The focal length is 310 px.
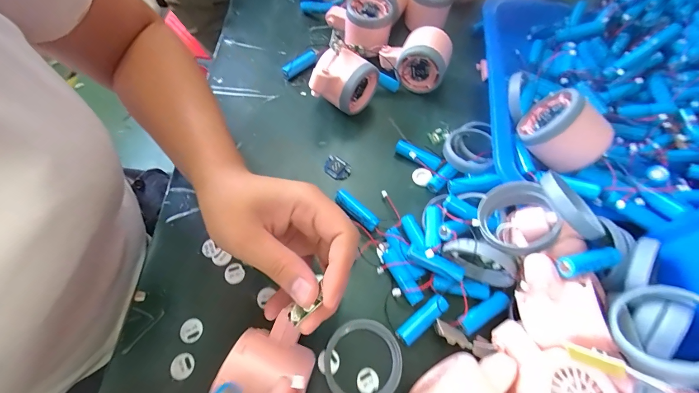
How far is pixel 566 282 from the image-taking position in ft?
0.739

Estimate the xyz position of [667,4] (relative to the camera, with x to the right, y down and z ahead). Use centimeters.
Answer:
(36.6, -22.1, 36.2)

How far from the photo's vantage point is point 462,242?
0.250 m

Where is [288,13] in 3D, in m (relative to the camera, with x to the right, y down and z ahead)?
(-0.088, -0.266, 0.458)

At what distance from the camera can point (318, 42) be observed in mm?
416

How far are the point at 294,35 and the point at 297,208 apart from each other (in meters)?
0.328

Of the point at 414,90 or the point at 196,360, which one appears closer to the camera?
the point at 196,360

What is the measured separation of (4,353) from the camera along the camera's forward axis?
0.484ft

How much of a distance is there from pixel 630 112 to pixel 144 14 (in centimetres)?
50.8

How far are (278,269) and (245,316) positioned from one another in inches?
4.29

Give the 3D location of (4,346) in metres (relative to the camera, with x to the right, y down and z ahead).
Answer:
(-0.162, 0.070, 0.147)

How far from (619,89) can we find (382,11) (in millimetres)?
292

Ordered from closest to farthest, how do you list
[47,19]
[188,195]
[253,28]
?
[47,19] → [188,195] → [253,28]

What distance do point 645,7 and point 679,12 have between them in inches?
1.85

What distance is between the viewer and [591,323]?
0.695 ft

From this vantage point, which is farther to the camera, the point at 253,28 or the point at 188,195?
the point at 253,28

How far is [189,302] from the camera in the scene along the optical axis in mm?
260

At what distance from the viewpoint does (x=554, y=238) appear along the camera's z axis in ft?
0.755

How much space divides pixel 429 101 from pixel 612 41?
23.4 cm

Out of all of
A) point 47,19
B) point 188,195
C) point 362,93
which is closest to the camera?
point 47,19

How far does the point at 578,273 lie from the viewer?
0.728 feet

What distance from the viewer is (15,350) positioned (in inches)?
6.00
